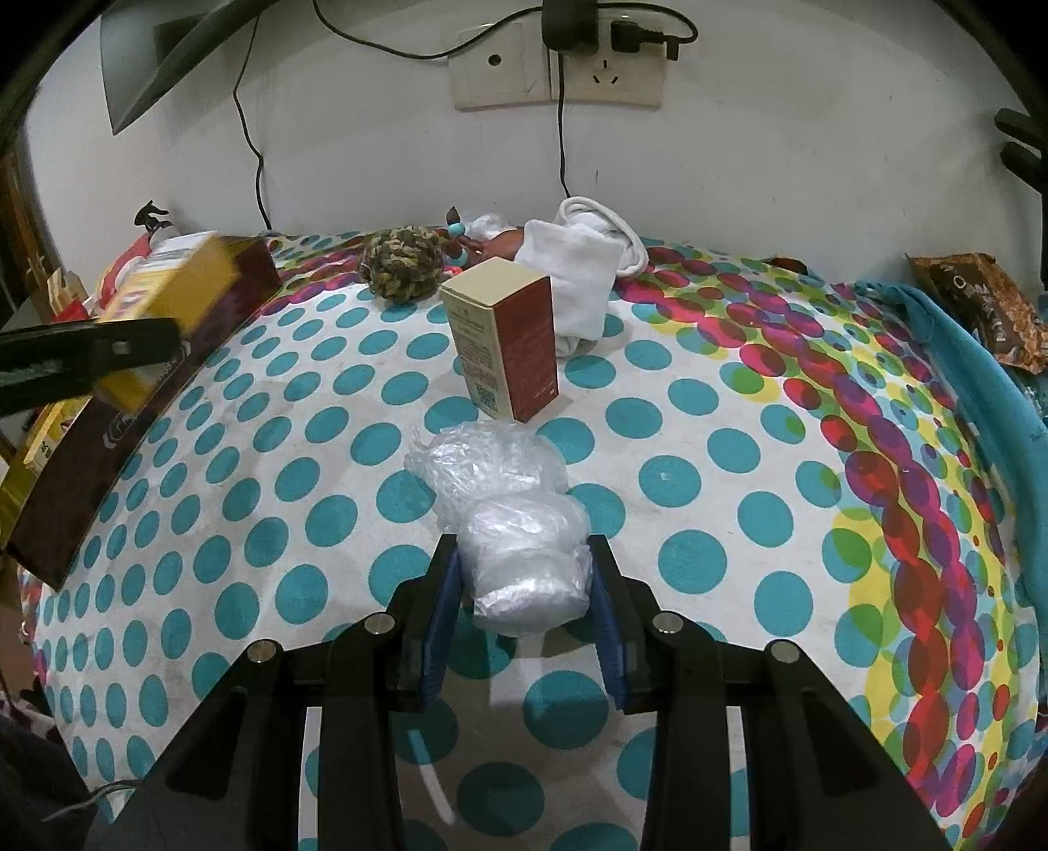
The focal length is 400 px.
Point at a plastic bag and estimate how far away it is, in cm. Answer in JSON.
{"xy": [496, 480], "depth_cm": 11.6}
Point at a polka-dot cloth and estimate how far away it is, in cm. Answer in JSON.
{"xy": [769, 456], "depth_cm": 14.7}
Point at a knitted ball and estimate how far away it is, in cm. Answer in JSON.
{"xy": [401, 261], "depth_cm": 21.4}
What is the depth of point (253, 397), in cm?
20.1
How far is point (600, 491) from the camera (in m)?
0.145
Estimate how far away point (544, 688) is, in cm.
10.2
